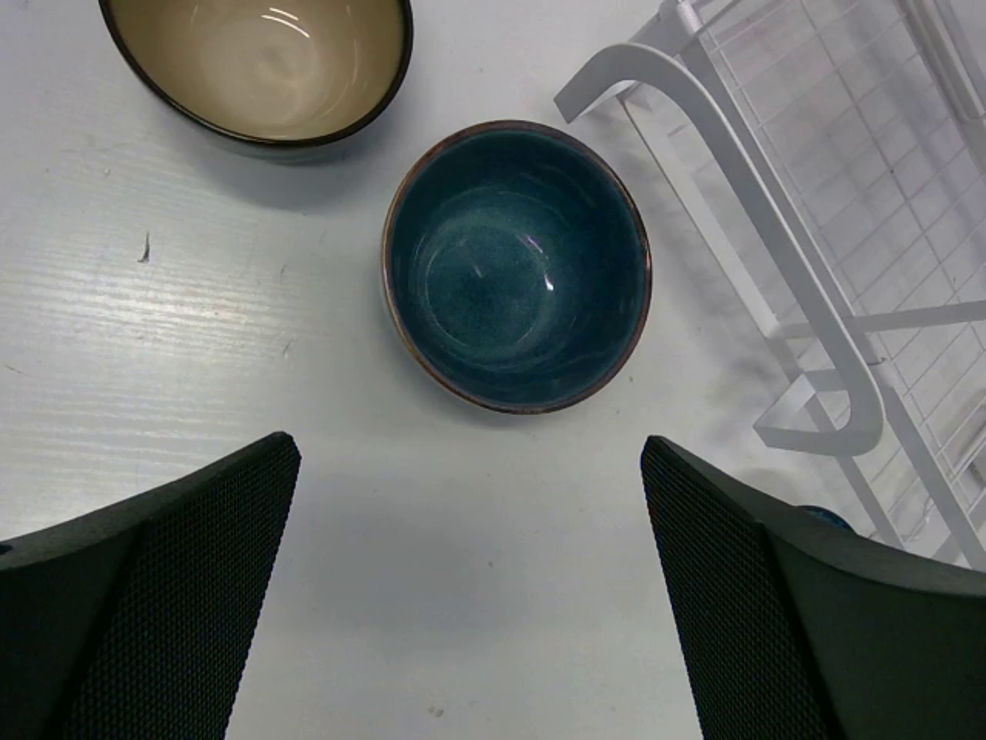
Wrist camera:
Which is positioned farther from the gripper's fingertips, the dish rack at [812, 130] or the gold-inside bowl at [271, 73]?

the dish rack

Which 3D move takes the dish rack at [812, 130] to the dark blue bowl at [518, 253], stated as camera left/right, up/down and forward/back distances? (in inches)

left 8.8 inches, down 4.4 inches, back 3.9 inches

